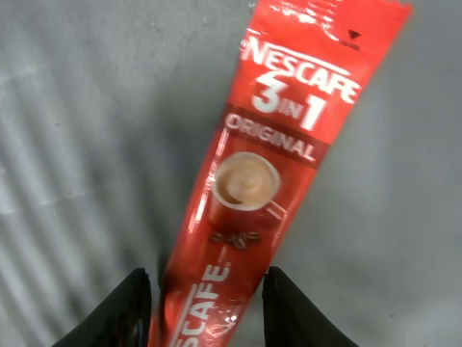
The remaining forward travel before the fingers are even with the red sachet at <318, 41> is 1.1 centimeters.
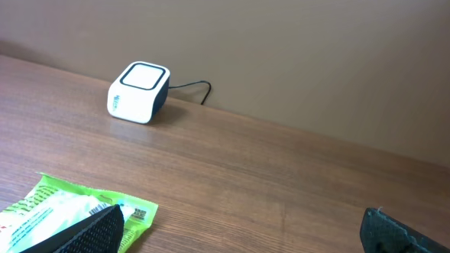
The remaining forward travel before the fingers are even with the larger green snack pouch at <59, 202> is 12.4 centimeters.
